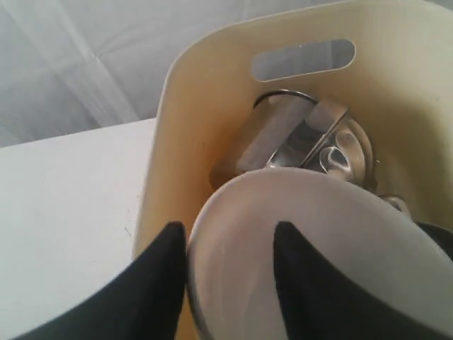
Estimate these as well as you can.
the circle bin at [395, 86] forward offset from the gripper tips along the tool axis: 16.5 cm.
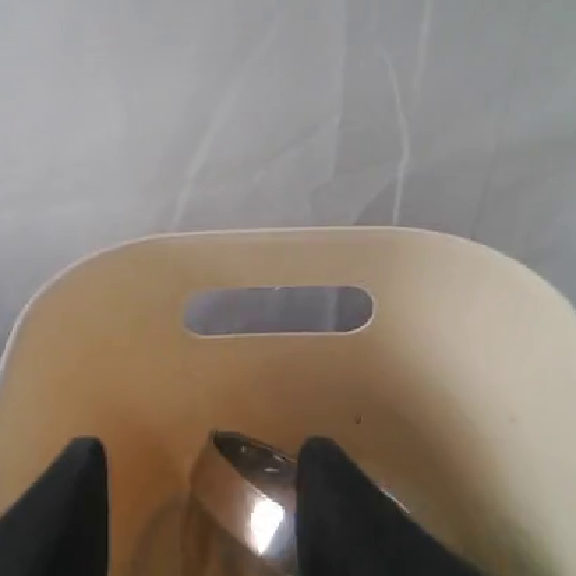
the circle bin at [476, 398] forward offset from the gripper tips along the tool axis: 13.2 cm.
